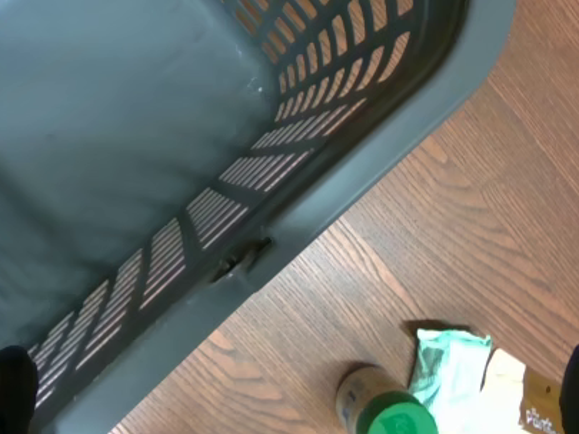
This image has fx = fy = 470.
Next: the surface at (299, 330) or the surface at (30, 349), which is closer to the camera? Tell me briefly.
Going with the surface at (30, 349).
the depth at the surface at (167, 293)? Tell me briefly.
Estimated at 17.3 cm.
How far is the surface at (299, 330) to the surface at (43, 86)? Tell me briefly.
About 31.1 cm.
